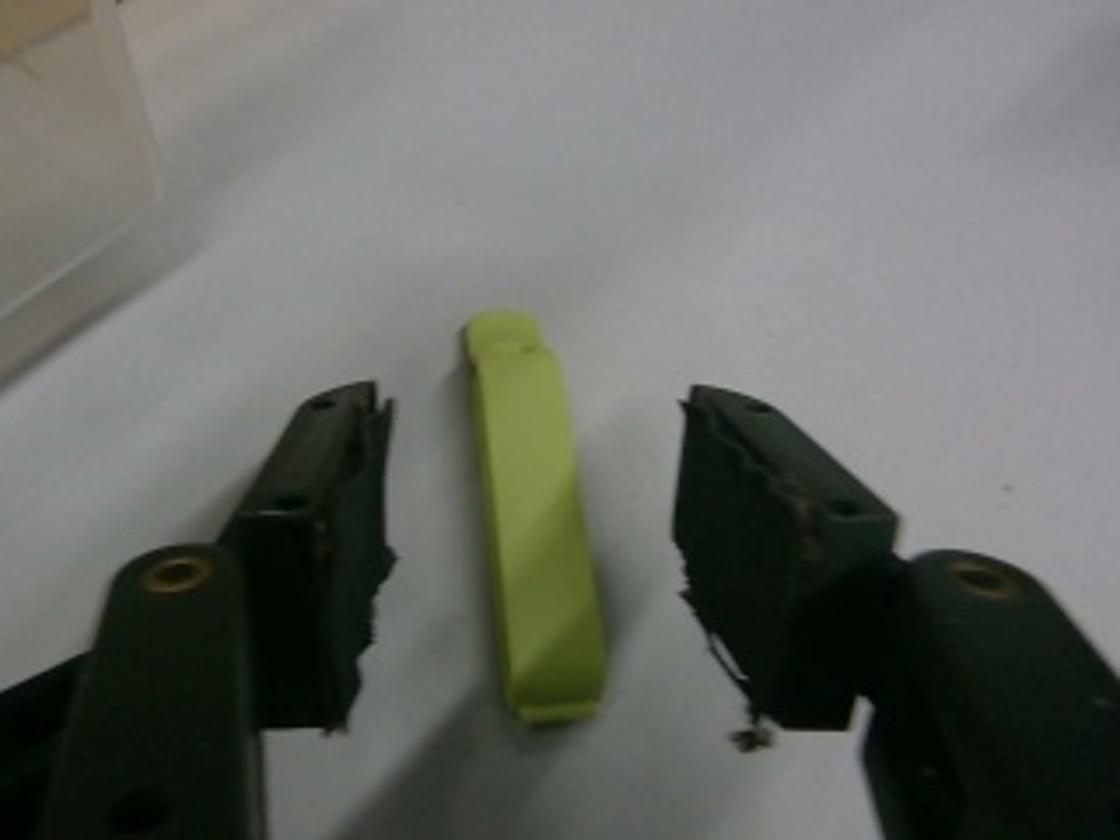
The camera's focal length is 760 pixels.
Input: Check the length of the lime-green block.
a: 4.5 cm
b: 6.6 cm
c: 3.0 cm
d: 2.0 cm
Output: b
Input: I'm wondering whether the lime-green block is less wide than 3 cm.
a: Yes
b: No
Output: a
